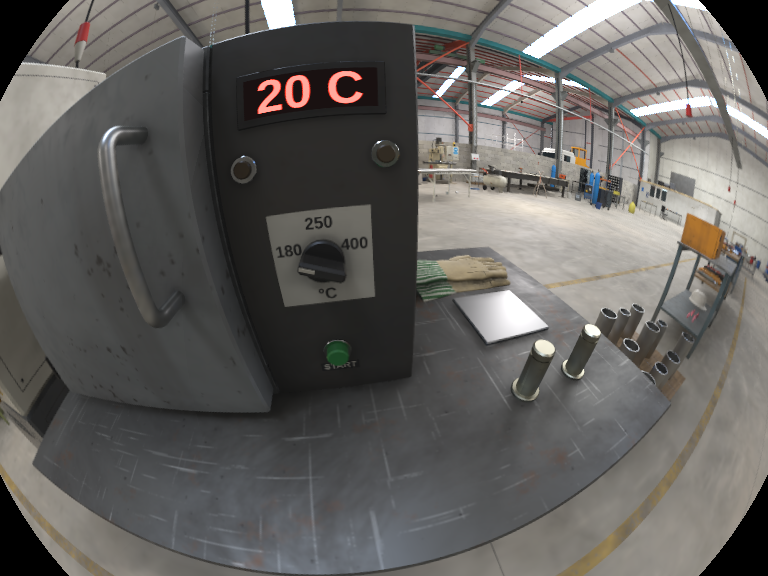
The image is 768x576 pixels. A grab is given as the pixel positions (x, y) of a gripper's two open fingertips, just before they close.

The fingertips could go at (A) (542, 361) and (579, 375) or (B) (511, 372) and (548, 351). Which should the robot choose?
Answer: B

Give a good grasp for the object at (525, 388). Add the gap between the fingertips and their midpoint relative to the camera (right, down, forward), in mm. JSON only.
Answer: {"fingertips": [[516, 361], [554, 377]], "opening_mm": 54, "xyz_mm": [181, 98, 260]}

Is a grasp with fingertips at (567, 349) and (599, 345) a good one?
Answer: Yes

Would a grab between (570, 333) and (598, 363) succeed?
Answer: Yes

